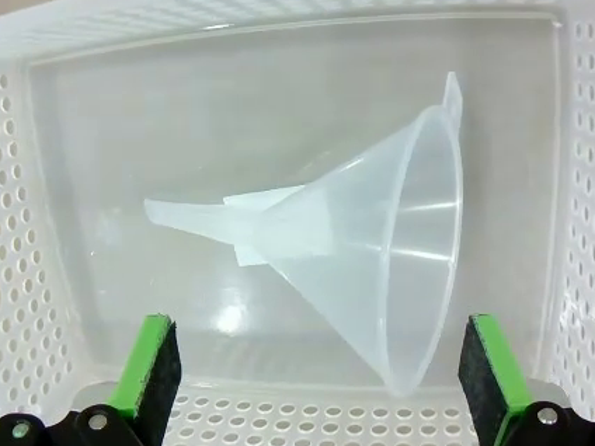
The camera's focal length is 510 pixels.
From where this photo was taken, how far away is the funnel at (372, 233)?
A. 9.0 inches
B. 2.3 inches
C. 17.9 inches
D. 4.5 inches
A
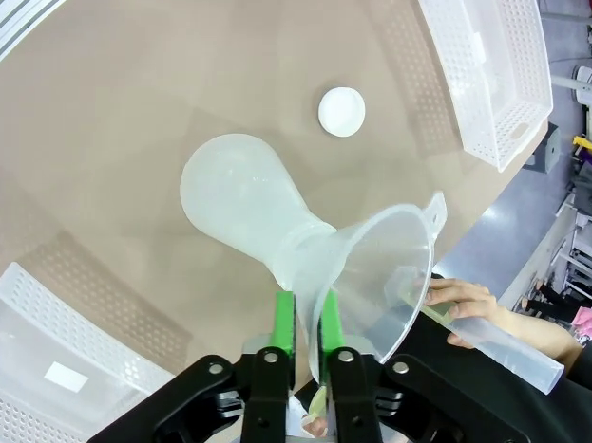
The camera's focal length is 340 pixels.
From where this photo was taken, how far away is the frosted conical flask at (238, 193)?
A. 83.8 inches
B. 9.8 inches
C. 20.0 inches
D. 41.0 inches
B
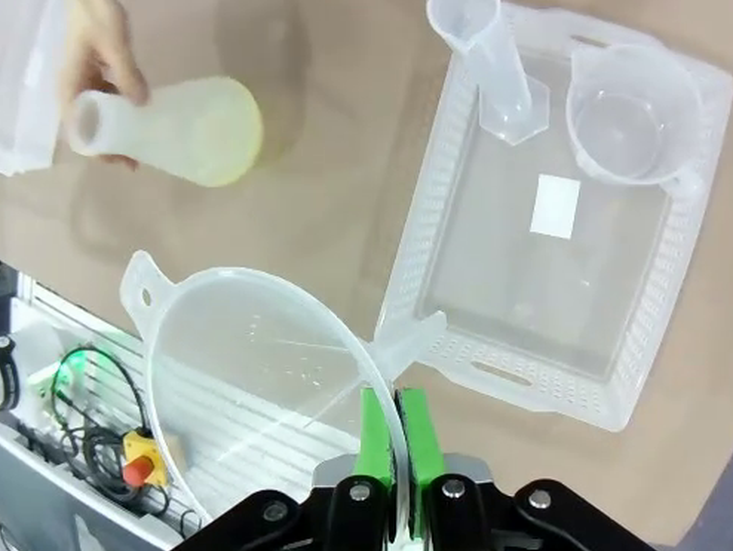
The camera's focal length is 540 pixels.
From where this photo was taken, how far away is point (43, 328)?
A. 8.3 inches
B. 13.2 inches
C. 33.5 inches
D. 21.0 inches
C
